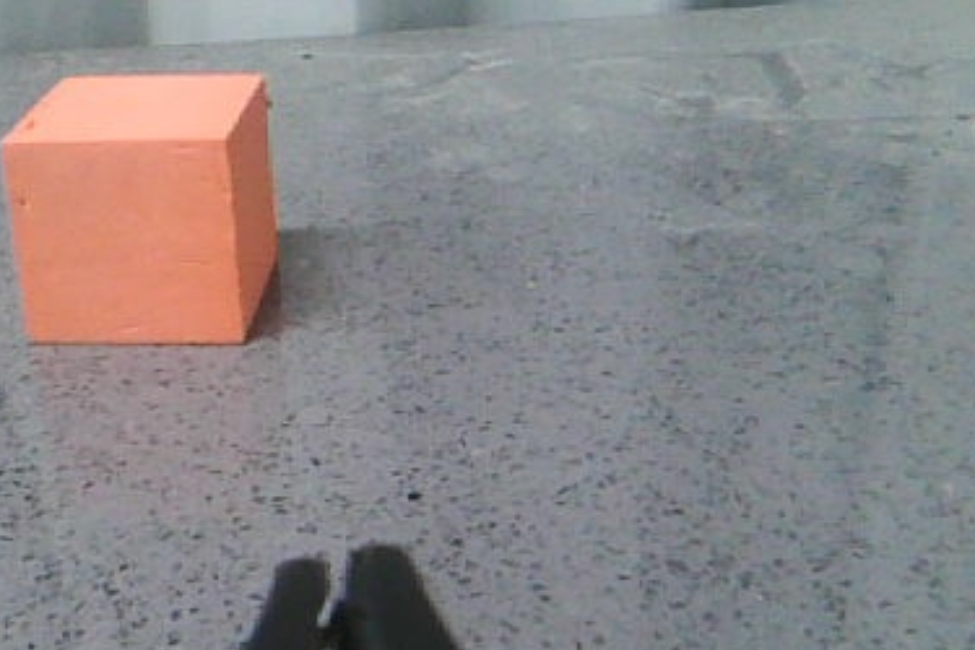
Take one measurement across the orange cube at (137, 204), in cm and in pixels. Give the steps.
Physical size ≈ 7.8 cm
Edge pixels: (135, 75), (141, 340)
Size in the image = √((141 − 135)² + (340 − 75)²) = 265 px
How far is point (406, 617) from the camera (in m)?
0.099
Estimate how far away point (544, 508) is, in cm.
27.6
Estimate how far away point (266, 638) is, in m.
0.096
